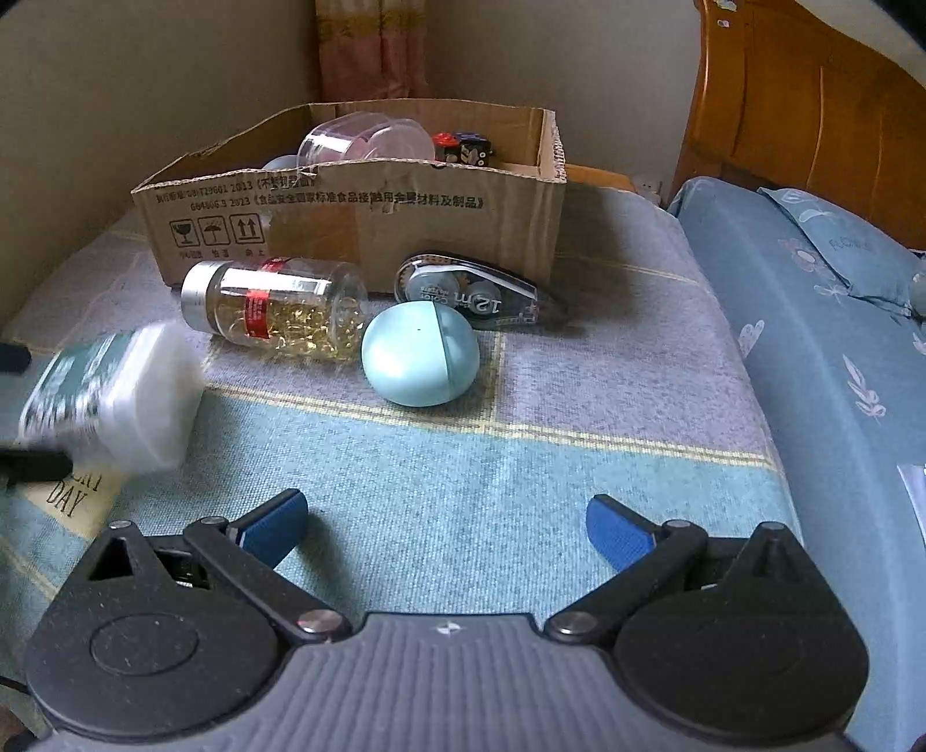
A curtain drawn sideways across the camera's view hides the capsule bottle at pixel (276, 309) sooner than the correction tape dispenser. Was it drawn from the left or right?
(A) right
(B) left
B
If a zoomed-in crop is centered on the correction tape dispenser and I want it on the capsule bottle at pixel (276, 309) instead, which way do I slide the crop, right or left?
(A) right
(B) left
B
